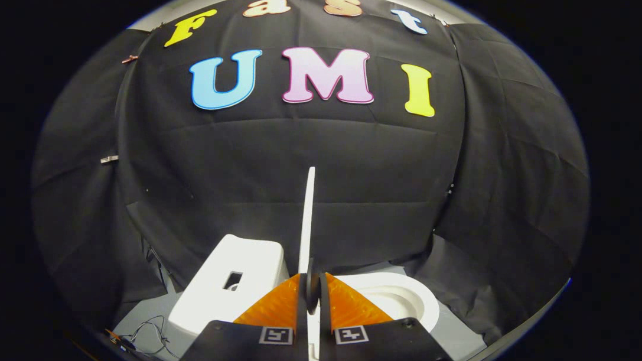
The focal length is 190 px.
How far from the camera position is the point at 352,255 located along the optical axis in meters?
1.02

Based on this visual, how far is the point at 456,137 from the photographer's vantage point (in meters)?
0.82

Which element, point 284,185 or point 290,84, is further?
point 284,185

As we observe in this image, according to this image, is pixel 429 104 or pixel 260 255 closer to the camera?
pixel 260 255

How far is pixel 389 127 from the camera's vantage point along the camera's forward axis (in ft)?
2.58

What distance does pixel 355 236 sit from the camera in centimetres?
97.2

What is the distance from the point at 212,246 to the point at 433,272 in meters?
1.47

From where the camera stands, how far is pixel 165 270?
0.83 metres

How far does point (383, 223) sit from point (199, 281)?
0.90 m

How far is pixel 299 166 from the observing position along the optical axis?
0.82 metres

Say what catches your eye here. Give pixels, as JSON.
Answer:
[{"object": "toilet lid", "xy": [306, 215]}]

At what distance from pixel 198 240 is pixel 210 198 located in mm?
334

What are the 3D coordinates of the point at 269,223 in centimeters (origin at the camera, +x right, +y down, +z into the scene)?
(-25.8, 24.6, 90.8)

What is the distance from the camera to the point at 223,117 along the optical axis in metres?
0.70

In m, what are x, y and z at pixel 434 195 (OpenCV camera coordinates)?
(0.635, 0.084, 0.924)

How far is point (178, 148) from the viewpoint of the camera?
699 mm

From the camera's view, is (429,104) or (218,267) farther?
(429,104)

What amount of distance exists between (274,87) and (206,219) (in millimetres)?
806
